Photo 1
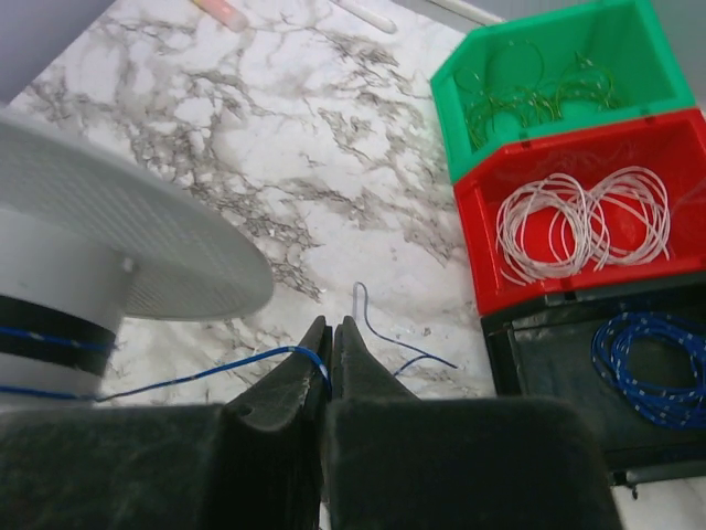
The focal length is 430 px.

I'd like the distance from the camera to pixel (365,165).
Roughly 447 mm.
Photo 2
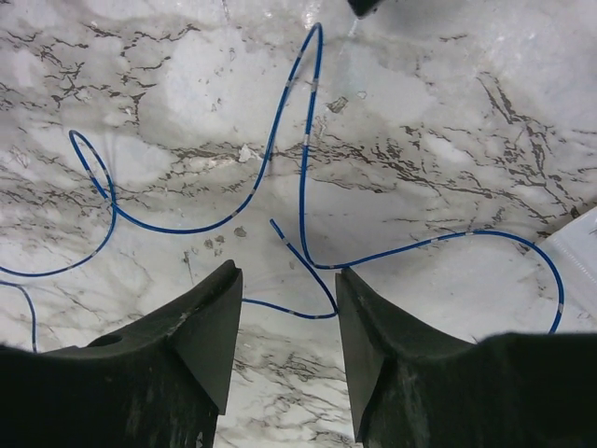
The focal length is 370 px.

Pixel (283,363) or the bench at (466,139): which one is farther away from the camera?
Pixel (283,363) sits farther back.
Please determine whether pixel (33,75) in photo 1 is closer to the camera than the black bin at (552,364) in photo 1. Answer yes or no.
no
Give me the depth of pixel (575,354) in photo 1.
Its depth is about 347 mm.
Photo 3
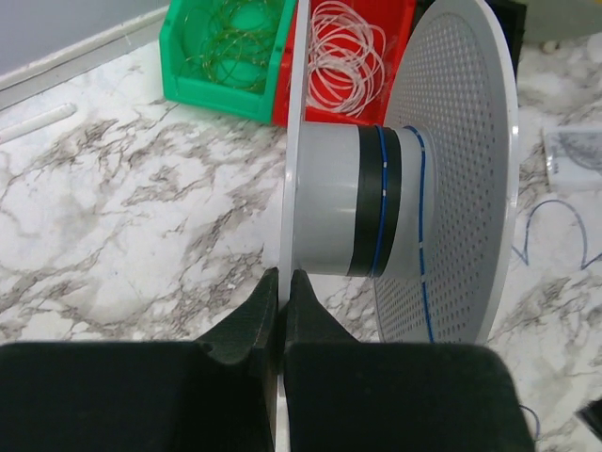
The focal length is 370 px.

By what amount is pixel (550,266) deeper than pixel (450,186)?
Roughly 290 mm.
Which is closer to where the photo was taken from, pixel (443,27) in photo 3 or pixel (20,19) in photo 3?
I'd say pixel (443,27) in photo 3.
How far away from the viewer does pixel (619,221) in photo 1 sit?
It's 370 mm away.
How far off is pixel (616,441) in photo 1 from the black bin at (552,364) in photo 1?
~69 mm
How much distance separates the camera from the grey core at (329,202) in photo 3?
I'd say 160 mm.
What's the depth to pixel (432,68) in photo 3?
Approximately 167 mm.
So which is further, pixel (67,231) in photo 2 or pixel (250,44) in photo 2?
That's pixel (67,231) in photo 2.
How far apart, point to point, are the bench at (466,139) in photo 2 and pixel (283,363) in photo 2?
Close to 145 mm.
